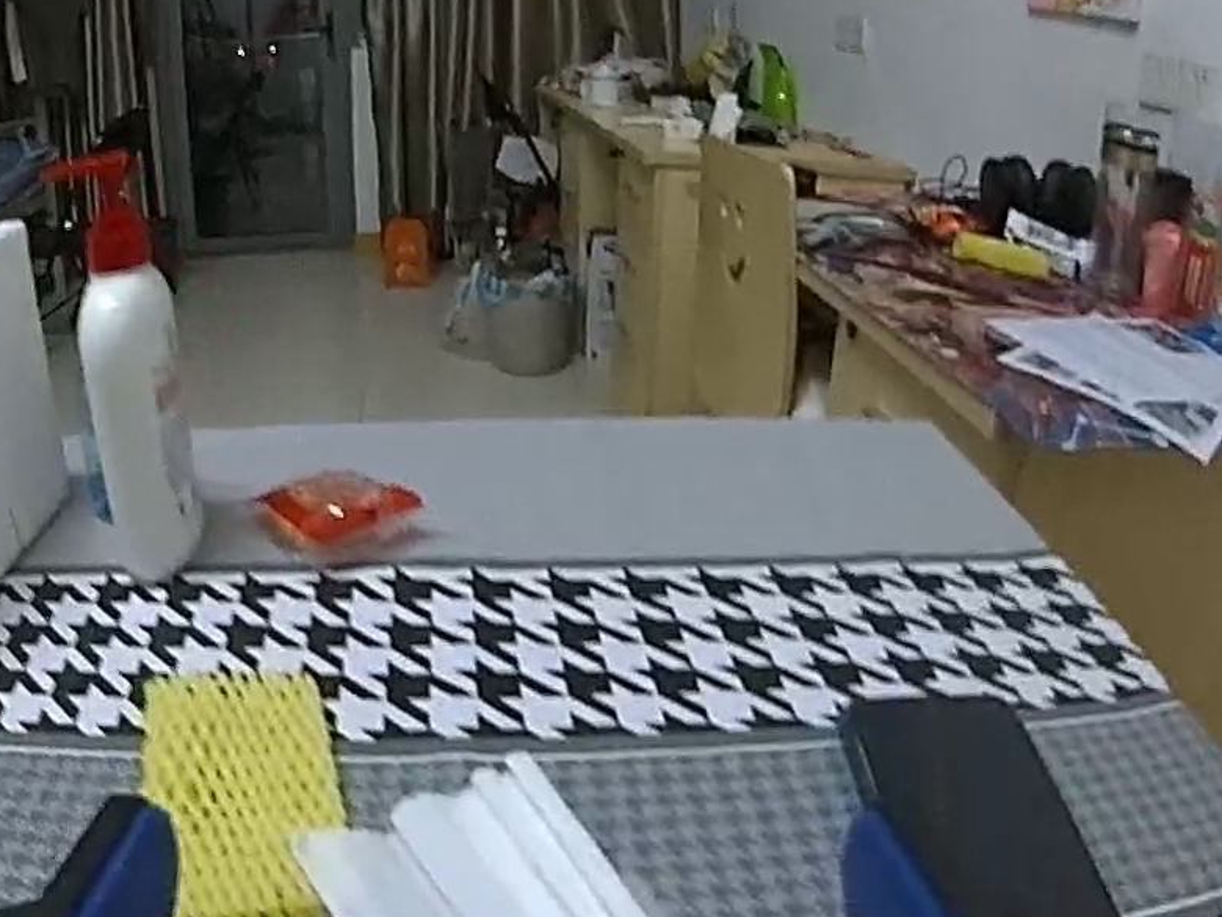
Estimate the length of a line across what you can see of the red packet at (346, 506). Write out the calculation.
True span ≈ 6.8 cm
Edge pixels: (274, 528), (408, 489)
Span in pixels = √((408 - 274)² + (528 - 489)²) = 140 px
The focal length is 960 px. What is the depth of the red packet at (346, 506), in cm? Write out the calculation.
Distance = focal length · true span / span in pixels = 960 · 6.8 / 140 = 46.6 cm
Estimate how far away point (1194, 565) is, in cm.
73.9
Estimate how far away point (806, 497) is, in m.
0.516
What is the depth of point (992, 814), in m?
0.295
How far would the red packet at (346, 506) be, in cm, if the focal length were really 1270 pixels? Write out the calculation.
Distance = focal length · true span / span in pixels = 1270 · 6.8 / 140 = 61.7 cm
